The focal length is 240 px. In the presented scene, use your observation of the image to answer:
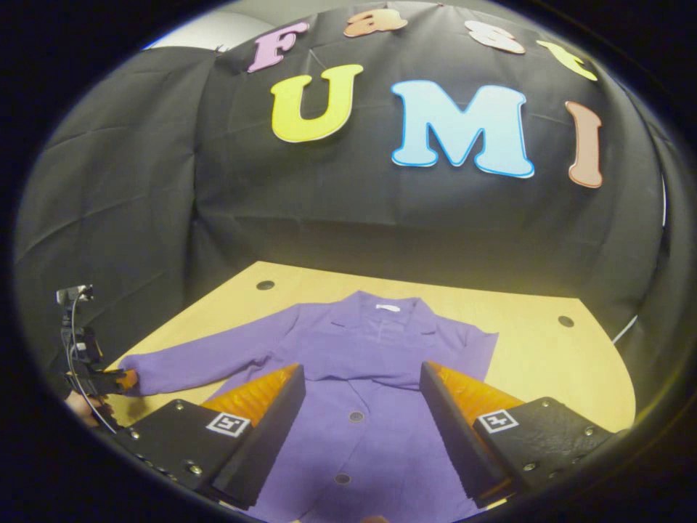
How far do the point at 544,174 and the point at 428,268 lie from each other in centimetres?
43.1

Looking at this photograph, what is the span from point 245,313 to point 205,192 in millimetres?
646

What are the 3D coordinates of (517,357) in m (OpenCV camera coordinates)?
(0.318, 0.206, 0.322)

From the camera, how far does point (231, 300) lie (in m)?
0.550

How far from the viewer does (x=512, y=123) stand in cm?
35.1

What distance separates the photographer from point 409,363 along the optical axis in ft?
1.092

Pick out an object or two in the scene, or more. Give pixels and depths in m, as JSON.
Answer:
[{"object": "table", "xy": [549, 356], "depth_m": 0.300}, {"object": "jacket", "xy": [367, 436], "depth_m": 0.212}]

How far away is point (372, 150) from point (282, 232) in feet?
1.258

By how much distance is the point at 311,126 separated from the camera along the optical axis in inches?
21.44

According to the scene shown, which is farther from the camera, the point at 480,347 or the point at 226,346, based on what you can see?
the point at 226,346

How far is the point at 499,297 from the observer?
0.533 m

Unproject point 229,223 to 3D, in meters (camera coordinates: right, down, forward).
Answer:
(-0.446, -0.163, 0.786)

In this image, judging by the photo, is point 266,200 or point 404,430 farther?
point 266,200

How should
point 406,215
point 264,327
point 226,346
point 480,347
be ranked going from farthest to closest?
point 406,215 → point 264,327 → point 226,346 → point 480,347

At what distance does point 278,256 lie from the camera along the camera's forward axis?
757mm

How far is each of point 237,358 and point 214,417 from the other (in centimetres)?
33.7

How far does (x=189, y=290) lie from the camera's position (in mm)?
981

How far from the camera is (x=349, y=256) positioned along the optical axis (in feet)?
2.162
